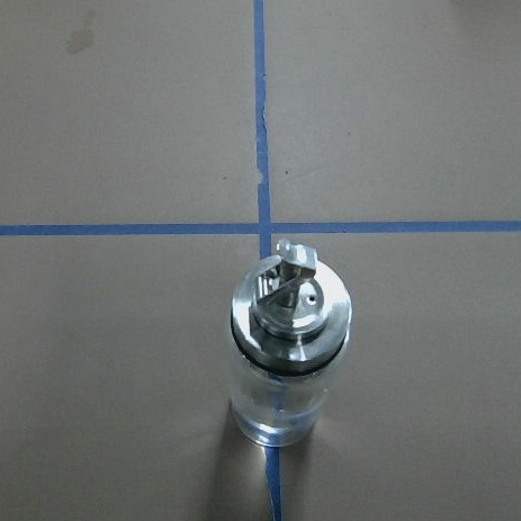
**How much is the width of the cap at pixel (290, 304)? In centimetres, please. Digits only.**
5.4

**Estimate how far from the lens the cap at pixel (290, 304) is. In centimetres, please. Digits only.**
21.5

